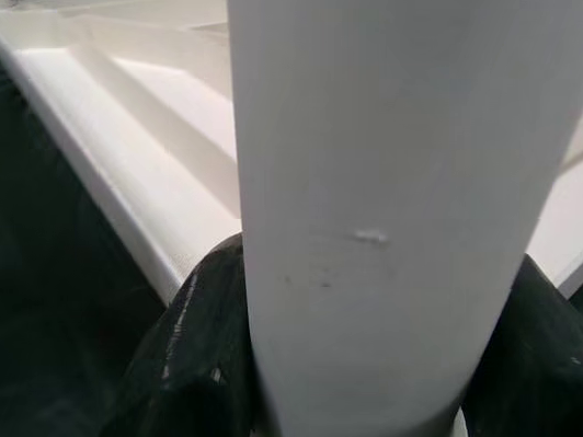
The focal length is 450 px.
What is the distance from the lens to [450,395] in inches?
2.42

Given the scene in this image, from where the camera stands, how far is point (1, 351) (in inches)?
5.92

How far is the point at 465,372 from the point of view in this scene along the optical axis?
0.061 meters

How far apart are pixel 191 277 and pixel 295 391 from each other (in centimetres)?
2.3

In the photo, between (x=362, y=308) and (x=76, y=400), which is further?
(x=76, y=400)

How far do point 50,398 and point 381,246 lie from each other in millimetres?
133

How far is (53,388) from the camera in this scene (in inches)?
5.62

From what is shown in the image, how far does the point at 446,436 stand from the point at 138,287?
0.137m

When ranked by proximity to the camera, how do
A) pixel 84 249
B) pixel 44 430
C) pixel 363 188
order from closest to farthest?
pixel 363 188
pixel 44 430
pixel 84 249

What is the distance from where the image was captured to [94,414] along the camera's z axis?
0.449 ft

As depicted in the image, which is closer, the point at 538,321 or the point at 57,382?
the point at 538,321

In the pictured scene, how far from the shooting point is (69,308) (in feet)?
0.548

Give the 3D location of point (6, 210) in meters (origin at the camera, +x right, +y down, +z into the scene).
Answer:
(-0.130, -0.004, 0.207)

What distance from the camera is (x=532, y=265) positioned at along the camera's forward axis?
6.6 cm

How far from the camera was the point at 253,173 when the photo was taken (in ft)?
0.176

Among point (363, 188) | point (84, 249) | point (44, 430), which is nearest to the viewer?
point (363, 188)

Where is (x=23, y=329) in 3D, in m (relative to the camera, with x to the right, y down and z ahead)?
(-0.093, 0.038, 0.159)

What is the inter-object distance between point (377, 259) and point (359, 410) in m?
0.023

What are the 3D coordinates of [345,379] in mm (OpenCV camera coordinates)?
(7, 21, 58)

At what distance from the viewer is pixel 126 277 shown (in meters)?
0.179

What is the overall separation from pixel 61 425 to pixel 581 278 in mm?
190

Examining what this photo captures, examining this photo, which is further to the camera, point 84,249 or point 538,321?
point 84,249
